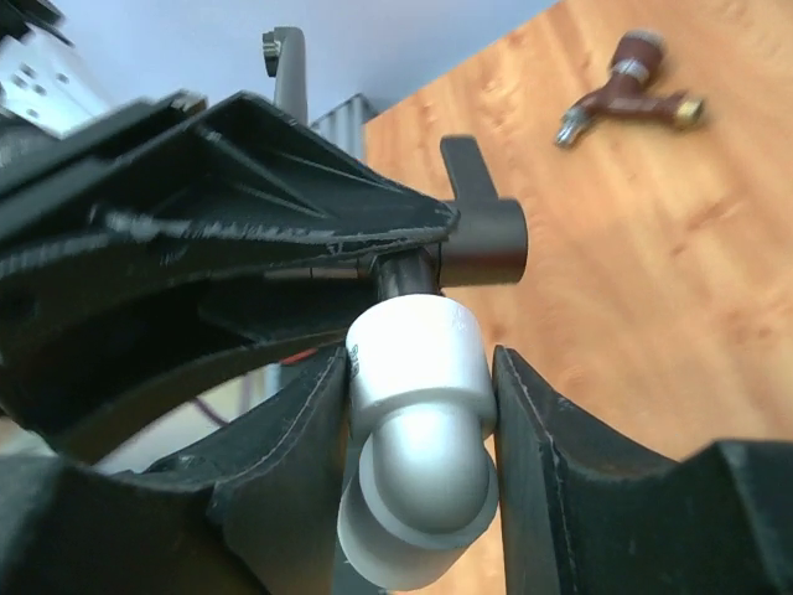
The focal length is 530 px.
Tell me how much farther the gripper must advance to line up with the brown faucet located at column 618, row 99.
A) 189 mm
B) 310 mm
B
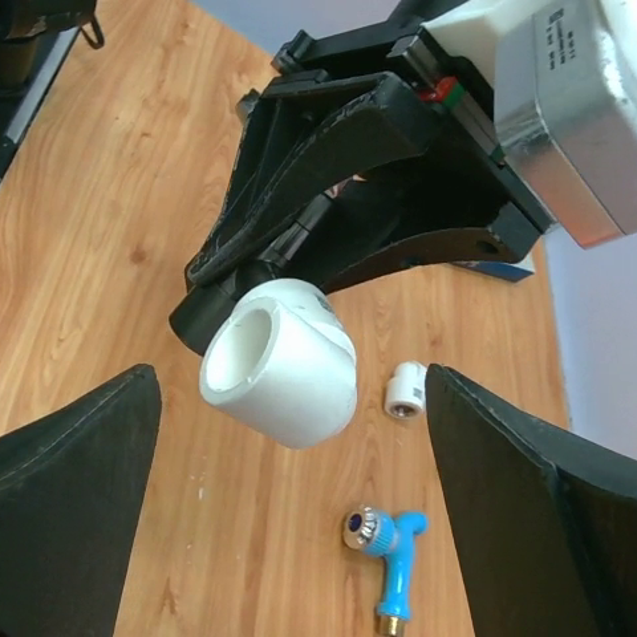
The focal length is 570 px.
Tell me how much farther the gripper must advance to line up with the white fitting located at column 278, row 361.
10 mm
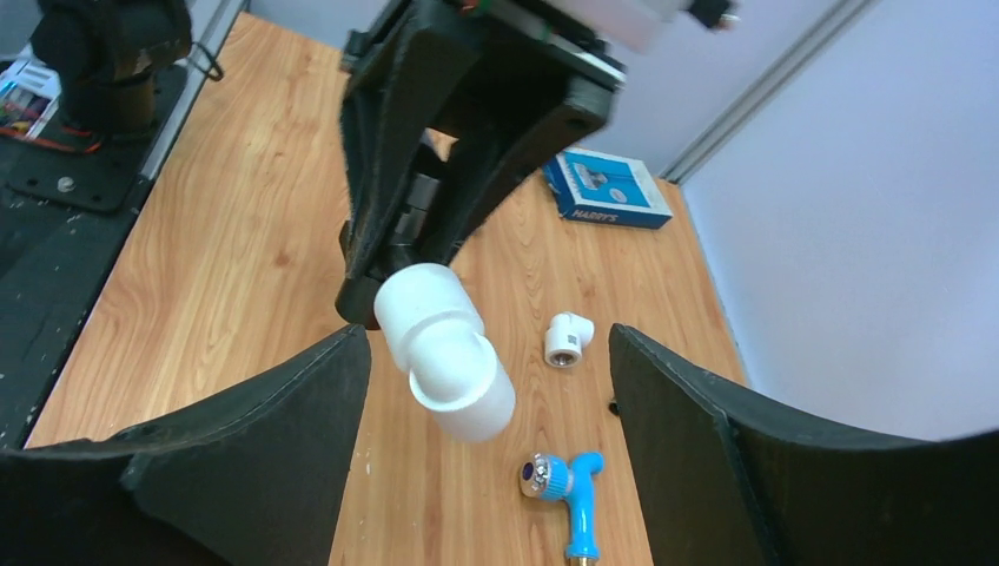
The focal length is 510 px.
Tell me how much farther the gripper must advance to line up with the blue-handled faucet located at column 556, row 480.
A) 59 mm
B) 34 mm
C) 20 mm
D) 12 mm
A
